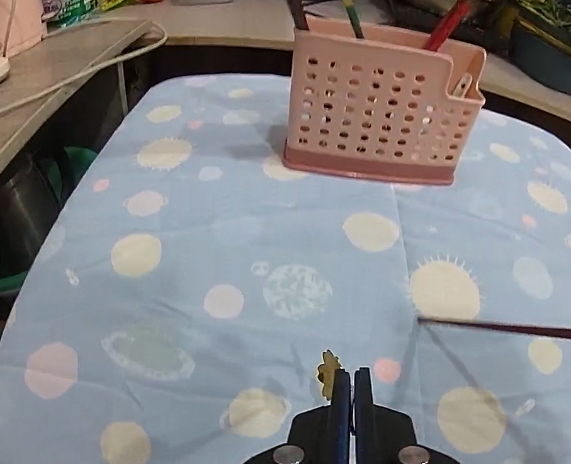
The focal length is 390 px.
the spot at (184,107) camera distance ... 18.8 inches
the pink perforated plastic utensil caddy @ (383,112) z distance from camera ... 13.2 inches
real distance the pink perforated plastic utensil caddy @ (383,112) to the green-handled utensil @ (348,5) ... 4.2 inches
